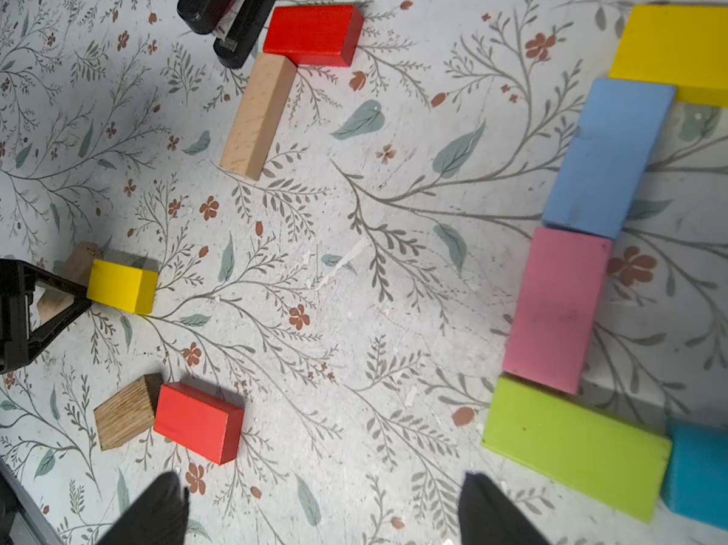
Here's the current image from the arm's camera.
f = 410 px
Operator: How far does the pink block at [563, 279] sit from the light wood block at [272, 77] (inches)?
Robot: Approximately 7.8 in
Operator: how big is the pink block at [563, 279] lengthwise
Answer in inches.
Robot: Approximately 2.4 in
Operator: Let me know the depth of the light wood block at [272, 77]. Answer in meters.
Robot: Approximately 0.260 m
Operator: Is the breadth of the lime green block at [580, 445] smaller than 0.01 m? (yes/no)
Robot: No
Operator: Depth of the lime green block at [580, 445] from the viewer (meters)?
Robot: Approximately 0.160 m
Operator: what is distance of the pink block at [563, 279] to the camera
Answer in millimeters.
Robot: Approximately 169 mm
